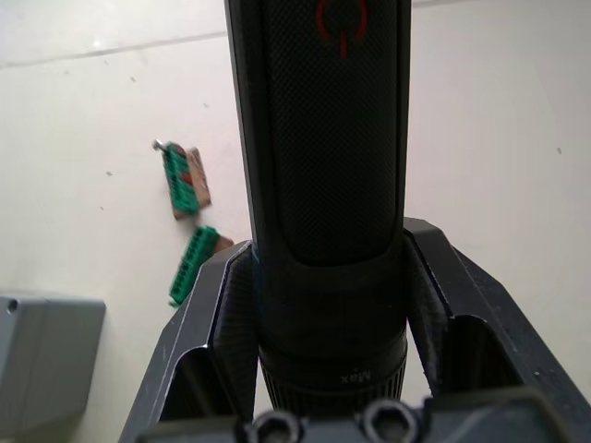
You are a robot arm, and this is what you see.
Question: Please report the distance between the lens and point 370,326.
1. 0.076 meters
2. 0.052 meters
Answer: 1.

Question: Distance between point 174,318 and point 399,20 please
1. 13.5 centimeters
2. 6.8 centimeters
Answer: 2.

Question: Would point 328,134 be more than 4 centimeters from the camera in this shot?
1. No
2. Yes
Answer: 2.

